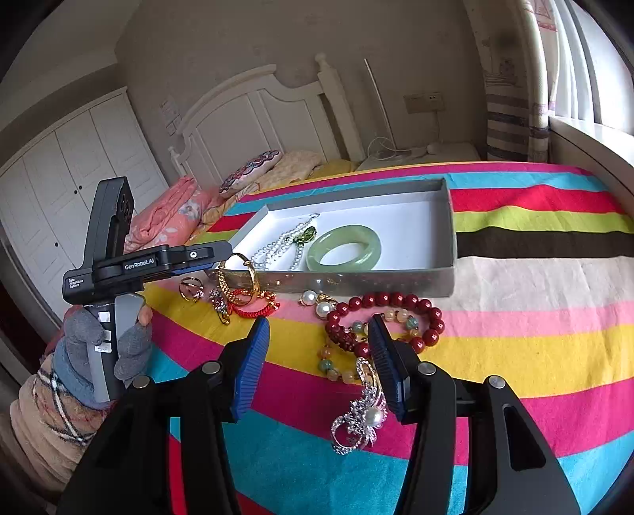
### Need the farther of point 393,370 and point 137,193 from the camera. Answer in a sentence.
Point 137,193 is farther.

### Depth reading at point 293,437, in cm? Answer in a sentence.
It's roughly 13.2 cm from the lens.

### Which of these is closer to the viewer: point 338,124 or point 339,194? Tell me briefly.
Point 339,194.

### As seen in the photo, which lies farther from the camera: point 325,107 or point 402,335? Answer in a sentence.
Point 325,107, it's more distant.

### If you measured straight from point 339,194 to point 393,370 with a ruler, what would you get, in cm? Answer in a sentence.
It's about 30.4 cm.

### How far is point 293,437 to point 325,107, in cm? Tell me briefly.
Somewhere around 125.1 cm.

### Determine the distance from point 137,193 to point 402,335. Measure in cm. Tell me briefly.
approx 251.5 cm

